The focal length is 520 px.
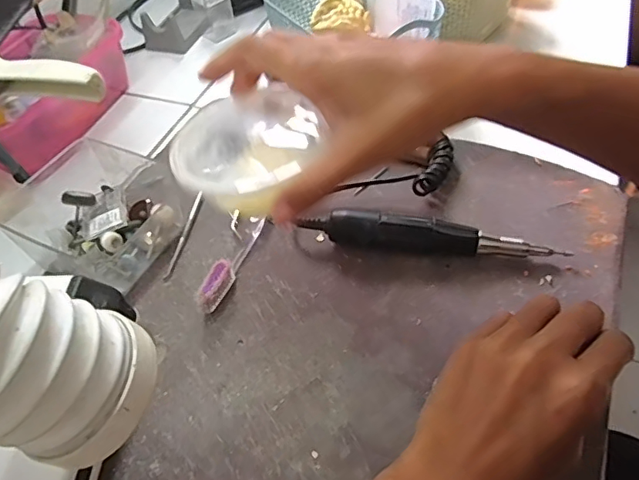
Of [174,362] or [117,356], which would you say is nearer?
[117,356]

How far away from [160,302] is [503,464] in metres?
0.25

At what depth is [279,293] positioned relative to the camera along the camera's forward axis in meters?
0.37

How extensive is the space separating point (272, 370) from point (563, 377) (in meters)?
0.17

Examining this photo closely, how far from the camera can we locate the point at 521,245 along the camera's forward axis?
1.198ft

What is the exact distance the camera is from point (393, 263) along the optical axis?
1.241ft

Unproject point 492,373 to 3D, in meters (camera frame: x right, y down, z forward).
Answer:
(0.085, 0.066, 0.256)

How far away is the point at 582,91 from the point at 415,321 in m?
0.17

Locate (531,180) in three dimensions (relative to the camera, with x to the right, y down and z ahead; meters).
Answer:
(0.172, -0.048, 0.422)

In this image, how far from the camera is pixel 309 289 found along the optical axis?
0.37m

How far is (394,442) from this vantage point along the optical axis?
11.72 inches

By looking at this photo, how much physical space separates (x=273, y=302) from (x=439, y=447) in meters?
0.16

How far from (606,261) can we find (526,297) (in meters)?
0.07

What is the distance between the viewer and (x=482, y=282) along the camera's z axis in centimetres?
36.1

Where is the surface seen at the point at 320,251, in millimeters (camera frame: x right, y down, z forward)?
(1, 8, 390)

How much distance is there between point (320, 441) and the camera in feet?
0.99

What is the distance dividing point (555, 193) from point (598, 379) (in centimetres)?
20.5

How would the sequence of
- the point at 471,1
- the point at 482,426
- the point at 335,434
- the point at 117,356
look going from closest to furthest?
1. the point at 117,356
2. the point at 482,426
3. the point at 335,434
4. the point at 471,1

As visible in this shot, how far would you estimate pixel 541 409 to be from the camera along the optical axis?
0.783 ft

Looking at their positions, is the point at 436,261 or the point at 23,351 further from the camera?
the point at 436,261

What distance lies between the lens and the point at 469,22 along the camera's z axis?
52.3cm

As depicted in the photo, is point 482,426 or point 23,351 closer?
point 23,351

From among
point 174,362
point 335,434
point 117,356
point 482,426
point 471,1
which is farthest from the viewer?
point 471,1
